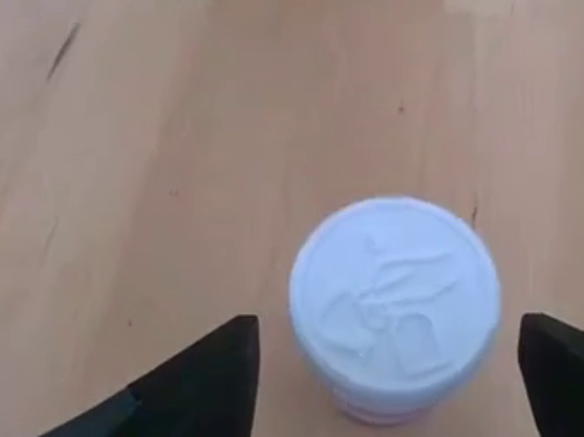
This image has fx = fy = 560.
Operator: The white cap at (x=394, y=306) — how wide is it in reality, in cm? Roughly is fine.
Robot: My estimate is 4 centimetres.
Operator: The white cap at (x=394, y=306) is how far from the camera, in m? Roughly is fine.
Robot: 0.10 metres, roughly.
